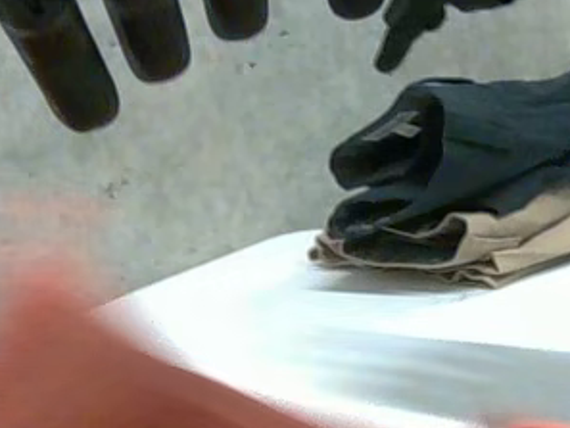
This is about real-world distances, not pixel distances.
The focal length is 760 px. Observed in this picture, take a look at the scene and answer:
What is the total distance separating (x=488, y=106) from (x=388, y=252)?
130mm

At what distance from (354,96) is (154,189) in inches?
14.54

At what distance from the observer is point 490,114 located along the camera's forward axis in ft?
1.676

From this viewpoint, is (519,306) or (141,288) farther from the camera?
(141,288)

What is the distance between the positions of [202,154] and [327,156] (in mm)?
215

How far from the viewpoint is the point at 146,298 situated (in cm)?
75.2

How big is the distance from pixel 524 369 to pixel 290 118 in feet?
2.096

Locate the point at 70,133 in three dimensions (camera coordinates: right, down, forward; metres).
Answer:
(-0.203, -0.076, 0.754)

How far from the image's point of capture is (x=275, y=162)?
37.57 inches

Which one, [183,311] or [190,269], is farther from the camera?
[190,269]

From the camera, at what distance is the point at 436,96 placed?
51.5 cm

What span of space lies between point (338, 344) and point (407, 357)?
0.201 ft

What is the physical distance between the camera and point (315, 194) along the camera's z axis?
1.006m

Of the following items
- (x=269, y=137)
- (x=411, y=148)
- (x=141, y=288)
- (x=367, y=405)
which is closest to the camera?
(x=367, y=405)

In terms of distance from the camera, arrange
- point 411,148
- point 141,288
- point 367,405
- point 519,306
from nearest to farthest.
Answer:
point 367,405 → point 519,306 → point 411,148 → point 141,288

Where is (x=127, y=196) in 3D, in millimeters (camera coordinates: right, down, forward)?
(-159, -16, 797)

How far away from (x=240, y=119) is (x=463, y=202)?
438 mm

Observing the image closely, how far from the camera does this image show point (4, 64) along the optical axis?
0.711 metres

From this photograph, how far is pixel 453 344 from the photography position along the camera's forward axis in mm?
439

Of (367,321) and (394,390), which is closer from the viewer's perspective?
(394,390)

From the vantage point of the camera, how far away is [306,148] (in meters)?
0.993

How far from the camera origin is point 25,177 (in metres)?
0.719

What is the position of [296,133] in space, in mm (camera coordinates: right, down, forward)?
(17, -102, 982)
